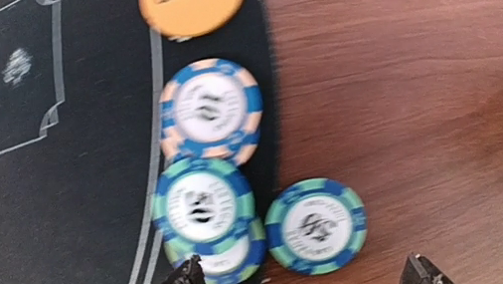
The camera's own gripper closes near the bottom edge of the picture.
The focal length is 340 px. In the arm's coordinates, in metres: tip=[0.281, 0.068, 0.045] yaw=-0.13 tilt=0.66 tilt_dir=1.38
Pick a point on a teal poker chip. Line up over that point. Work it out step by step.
Teal poker chip: at (317, 219)
Going straight down, the gripper lands at: (302, 255)
Offset right in the picture ~ 0.006 m
Offset up in the picture ~ 0.014 m
Picture right, in the arm's axes = (cos(yaw), sin(yaw)) = (cos(-0.13), sin(-0.13)) = (0.992, -0.130)
Picture up, in the arm's axes = (-sin(yaw), cos(yaw)) = (0.130, 0.992)
Move = offset right * picture right + offset up * picture up = 0.006 * (0.992, -0.130) + 0.014 * (0.130, 0.992) = (0.008, 0.013) m
Goal = tip + move = (0.281, 0.068) + (0.008, 0.013) = (0.289, 0.081) m
Length of the move = sqrt(0.008**2 + 0.013**2) = 0.015 m
Lined up to begin with (within 0.02 m)? 0.015 < 0.02, so yes
